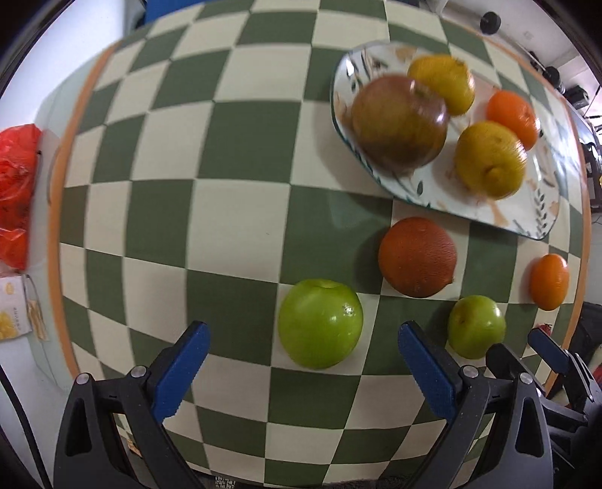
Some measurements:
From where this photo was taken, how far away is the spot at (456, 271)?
16.1cm
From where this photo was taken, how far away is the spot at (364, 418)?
17.5cm
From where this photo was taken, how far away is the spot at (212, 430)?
18.2cm
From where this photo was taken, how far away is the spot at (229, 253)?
16.5cm
